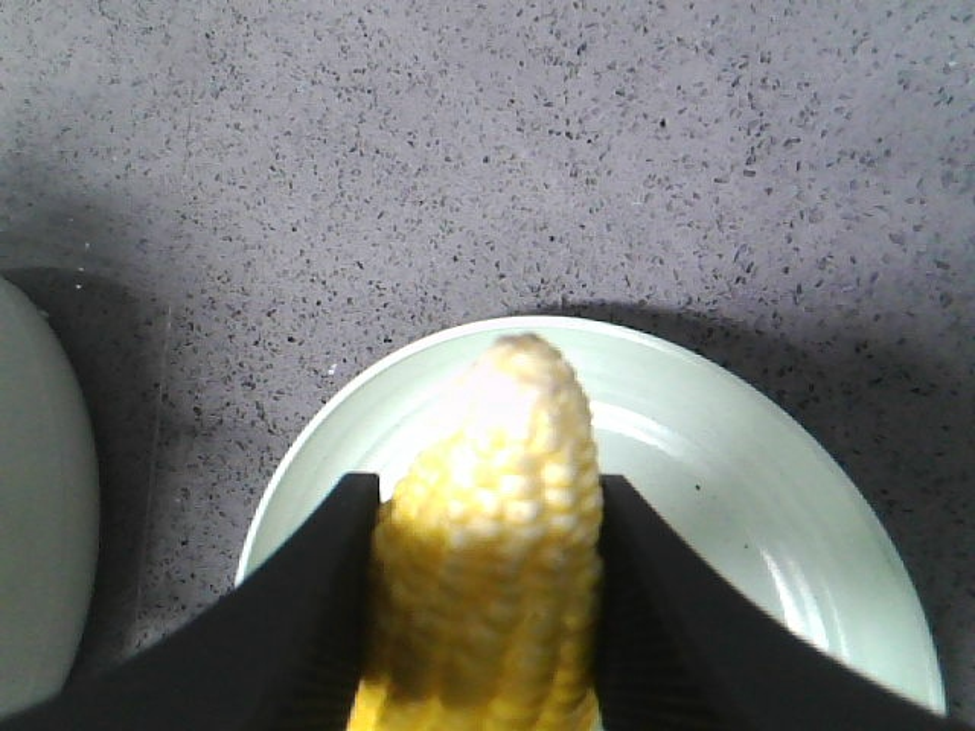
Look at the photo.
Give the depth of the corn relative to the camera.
I'd estimate 9.4 centimeters.
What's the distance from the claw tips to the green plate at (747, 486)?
9.9 centimeters away.
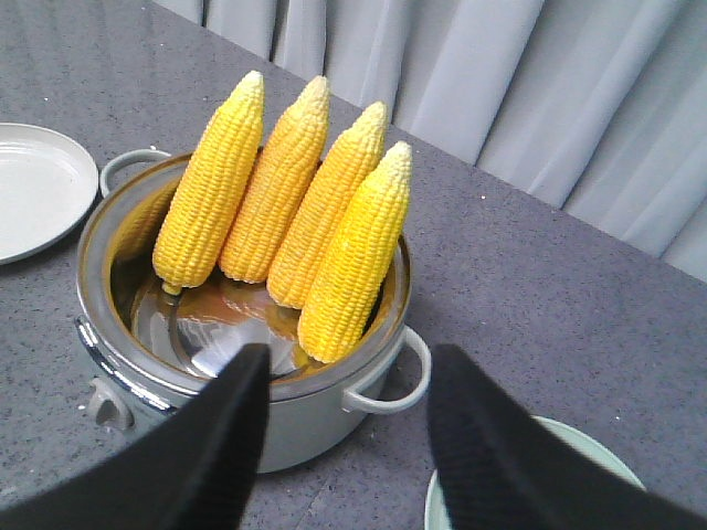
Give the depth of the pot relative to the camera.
I'd estimate 34.3 centimeters.
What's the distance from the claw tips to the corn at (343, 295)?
28.0 centimeters away.
